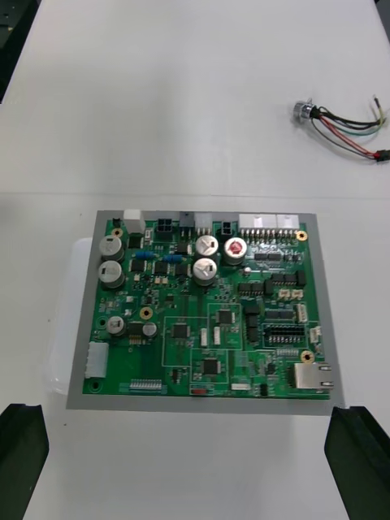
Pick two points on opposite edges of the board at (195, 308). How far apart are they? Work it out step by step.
Actual span ≈ 17.3 cm
Opposite edges: (94, 306), (317, 312)
Span in the image = √((317 − 94)² + (312 − 306)²) = 223 px
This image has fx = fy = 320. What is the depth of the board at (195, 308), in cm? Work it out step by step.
Depth = focal length × actual span / span in the image = 320 × 17.3 / 223 = 24.8 cm
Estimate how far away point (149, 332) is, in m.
0.23
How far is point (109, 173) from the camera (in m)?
0.48
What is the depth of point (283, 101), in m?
0.55
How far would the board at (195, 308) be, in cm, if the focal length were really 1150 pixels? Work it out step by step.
Depth = focal length × actual span / span in the image = 1150 × 17.3 / 223 = 89.2 cm
